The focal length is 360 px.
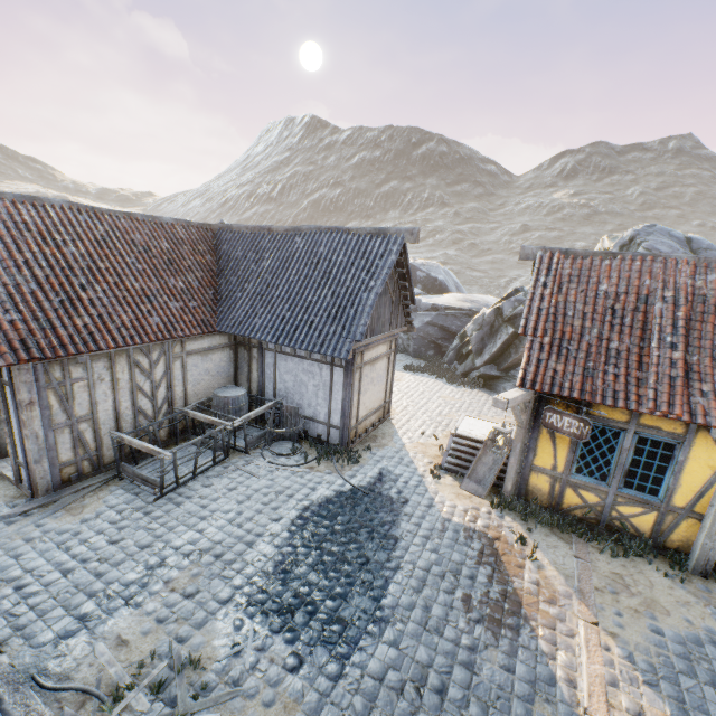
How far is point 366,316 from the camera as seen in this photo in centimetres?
870

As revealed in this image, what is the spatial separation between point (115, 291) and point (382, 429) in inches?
324

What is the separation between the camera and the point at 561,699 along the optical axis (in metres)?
4.57

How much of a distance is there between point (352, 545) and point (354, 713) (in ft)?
8.55

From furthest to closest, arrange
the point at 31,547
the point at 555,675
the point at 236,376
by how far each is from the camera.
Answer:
the point at 236,376 > the point at 31,547 > the point at 555,675

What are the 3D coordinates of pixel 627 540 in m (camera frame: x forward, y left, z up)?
(7.27, -5.46, -3.71)

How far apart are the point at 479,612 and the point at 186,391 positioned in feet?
27.7

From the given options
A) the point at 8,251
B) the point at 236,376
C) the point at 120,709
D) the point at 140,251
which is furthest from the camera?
the point at 236,376

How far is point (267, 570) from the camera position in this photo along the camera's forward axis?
6.11m

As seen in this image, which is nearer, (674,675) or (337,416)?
(674,675)

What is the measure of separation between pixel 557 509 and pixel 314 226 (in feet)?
32.0

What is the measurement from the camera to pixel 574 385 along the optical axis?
7.14 m

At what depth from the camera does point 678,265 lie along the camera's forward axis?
7.66m

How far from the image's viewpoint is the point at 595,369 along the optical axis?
284 inches

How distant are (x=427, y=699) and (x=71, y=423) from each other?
317 inches

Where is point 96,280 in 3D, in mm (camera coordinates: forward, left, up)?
(8453, 6168, 1836)

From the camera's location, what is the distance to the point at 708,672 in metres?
5.04

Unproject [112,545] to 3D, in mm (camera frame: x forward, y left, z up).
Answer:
(6355, 4359, -3327)

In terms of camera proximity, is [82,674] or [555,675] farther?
[555,675]

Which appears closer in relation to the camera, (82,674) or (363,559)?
(82,674)

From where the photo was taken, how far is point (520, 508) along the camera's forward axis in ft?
26.3

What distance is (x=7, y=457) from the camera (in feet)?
27.4

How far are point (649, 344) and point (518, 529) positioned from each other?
4619 mm
